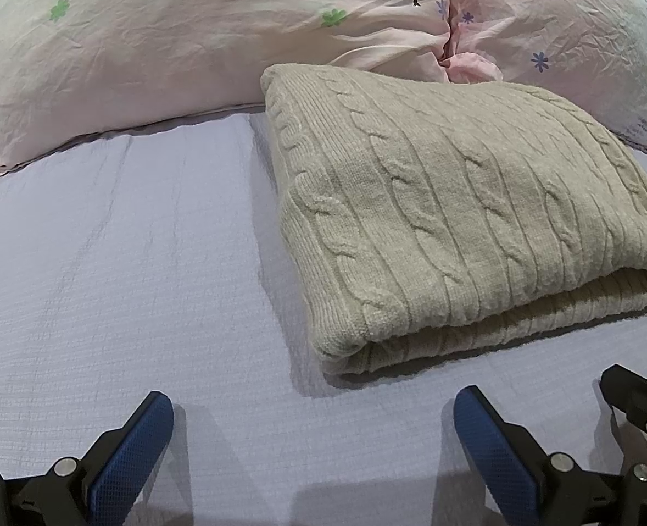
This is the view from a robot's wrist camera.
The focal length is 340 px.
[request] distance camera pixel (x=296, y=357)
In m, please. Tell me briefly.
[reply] About 0.120 m.
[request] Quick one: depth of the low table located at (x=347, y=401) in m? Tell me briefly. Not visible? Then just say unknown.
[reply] unknown
